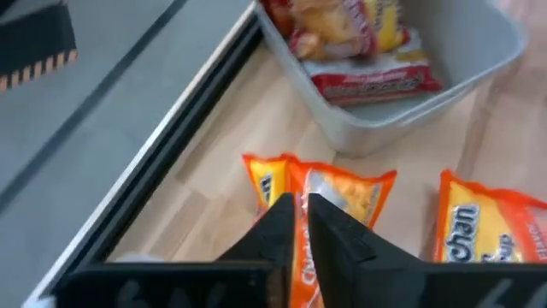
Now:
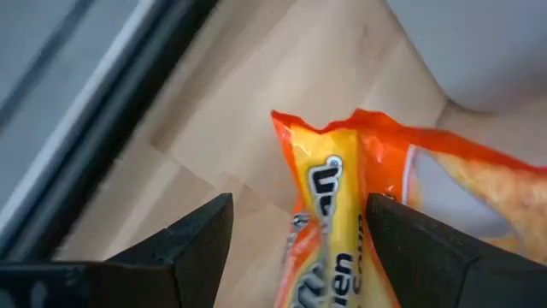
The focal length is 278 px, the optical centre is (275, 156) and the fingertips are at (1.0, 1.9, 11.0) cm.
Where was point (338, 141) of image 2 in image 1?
[274, 166]
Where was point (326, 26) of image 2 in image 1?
[273, 114]
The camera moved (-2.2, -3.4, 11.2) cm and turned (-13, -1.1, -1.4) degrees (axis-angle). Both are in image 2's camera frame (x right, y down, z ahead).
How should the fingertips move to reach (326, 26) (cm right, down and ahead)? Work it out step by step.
Match in image 1: (273, 114)
Lens distortion: small
Corrected for the turn = (273, 114) rotated by (13, 1.1, 1.4) degrees = (280, 46)
Disparity in x = 280 - 326 = -46 px
Pixels from centre = 280 - 275 = 5 px
Depth = (focal length * move right - pixels from centre * move ahead) / disparity = (278 * (-2.2) - 5 * 11.2) / (-46) = (-611.6 - 56) / (-46) = -667.6 / (-46) = 14.5 cm
Right of the camera = (x - centre x) * depth / focal length = (326 - 275) * 14.5 / 278 = 2.7 cm
Down from the camera = (y - centre y) * depth / focal length = (26 - 156) * 14.5 / 278 = -6.8 cm
From the fingertips = (right, down, depth) - fingertips = (2.7, -6.8, 14.5) - (1.0, 1.9, 11.0) = (1.7, -8.7, 3.5) cm
Between the fingers? no
